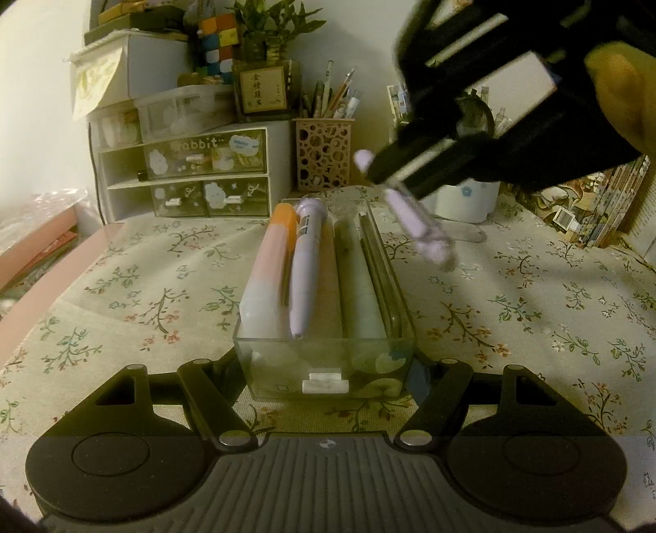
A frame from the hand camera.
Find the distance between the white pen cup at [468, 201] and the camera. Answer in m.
0.290 metres.
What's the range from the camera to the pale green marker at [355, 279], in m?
0.144 metres.
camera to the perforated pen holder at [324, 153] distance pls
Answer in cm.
36.2 centimetres.
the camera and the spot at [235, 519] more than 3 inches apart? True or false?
False.
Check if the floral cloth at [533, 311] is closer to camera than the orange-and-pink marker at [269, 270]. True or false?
False.
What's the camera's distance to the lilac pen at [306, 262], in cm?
13.8 centimetres.
